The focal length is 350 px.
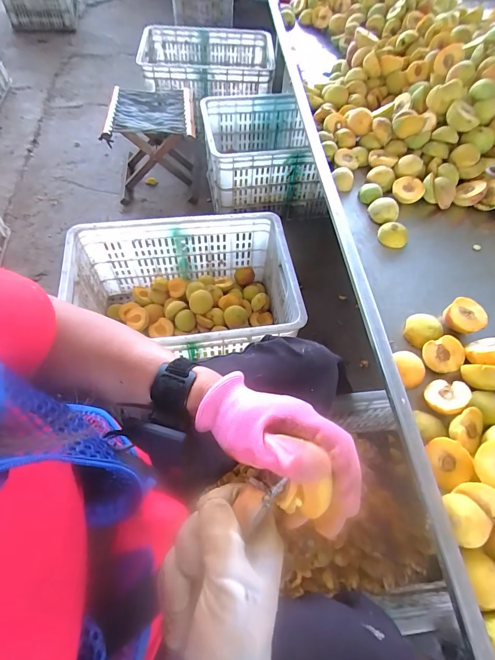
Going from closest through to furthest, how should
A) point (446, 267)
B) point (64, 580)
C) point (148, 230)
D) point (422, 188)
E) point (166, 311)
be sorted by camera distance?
1. point (64, 580)
2. point (446, 267)
3. point (422, 188)
4. point (148, 230)
5. point (166, 311)

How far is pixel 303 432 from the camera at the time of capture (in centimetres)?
25.6

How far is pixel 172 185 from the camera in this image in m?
1.372

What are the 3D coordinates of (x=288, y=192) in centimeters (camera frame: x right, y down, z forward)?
(14.1, -47.8, 121.9)

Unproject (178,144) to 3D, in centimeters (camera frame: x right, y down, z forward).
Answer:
(-26.4, -71.0, 134.3)

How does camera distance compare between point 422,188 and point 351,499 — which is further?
point 422,188

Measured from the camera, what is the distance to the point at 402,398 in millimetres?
491

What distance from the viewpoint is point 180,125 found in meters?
1.151

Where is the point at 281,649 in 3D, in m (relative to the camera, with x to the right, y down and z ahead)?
(0.034, 0.316, 0.347)

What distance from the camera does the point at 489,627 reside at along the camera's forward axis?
0.388 metres

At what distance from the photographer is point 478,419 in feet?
1.637

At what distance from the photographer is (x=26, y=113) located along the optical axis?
5.276ft

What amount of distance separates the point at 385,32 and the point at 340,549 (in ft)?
4.843

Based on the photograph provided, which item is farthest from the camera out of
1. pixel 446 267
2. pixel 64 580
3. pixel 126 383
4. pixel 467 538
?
pixel 446 267

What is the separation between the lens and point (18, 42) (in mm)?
2044

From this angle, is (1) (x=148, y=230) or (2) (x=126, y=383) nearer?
(2) (x=126, y=383)

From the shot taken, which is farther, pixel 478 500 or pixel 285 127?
pixel 285 127

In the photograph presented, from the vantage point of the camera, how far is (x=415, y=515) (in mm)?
824

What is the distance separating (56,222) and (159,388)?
1.193 m

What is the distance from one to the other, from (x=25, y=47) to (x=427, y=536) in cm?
299.1

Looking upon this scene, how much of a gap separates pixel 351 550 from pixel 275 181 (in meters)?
1.058

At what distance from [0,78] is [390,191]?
1.773 meters

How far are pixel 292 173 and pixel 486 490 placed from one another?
1.031 meters
